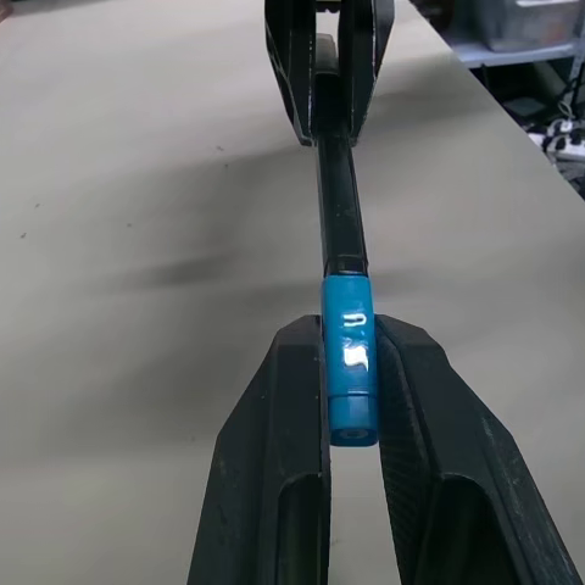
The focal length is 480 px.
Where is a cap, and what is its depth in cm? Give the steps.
Location: (349, 377)
Opposite edges: (345, 275), (356, 446)
Size in the image = √((356 − 345)² + (446 − 275)²) = 171 px
True size ≈ 3.4 cm
Distance = focal length × true size ÷ size in the image = 480 × 3.4 ÷ 171 = 9.5 cm
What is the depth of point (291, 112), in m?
0.142
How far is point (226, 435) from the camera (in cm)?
6.9
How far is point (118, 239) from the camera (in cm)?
23.6
